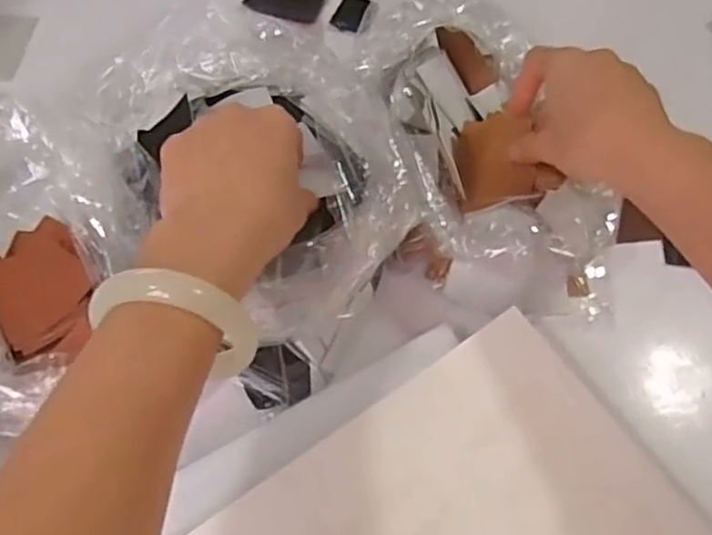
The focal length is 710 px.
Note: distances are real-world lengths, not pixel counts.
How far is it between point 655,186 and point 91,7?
0.482 m

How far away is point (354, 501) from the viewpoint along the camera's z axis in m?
0.366

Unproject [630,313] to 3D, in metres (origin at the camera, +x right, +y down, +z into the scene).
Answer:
(0.175, 0.029, 0.457)

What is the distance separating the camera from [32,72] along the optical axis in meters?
0.553

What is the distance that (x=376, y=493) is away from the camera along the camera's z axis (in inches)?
14.55

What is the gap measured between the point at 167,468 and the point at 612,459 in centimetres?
24.0

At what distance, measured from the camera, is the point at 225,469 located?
37.5 cm

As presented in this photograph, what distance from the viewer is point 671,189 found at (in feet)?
1.070

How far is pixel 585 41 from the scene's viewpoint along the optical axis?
608 millimetres

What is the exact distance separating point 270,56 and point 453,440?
0.252 meters

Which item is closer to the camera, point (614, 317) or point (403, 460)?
point (403, 460)

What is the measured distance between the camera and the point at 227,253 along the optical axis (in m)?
0.298

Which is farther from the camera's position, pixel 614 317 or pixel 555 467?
pixel 614 317

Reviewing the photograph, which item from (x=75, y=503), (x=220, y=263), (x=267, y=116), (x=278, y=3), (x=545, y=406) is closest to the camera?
(x=75, y=503)

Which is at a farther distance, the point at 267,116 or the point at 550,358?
the point at 550,358

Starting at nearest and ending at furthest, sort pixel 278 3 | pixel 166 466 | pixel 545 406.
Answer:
pixel 166 466, pixel 545 406, pixel 278 3

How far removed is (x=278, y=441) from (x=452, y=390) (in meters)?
0.099

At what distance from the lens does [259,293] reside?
357 mm

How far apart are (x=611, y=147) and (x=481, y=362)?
0.136 m

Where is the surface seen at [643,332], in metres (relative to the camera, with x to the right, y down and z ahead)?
(0.181, 0.040, 0.454)

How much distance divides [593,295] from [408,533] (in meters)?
0.198

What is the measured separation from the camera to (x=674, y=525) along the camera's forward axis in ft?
1.205

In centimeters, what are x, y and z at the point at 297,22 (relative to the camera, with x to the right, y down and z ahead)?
(-5.0, -20.6, 58.0)
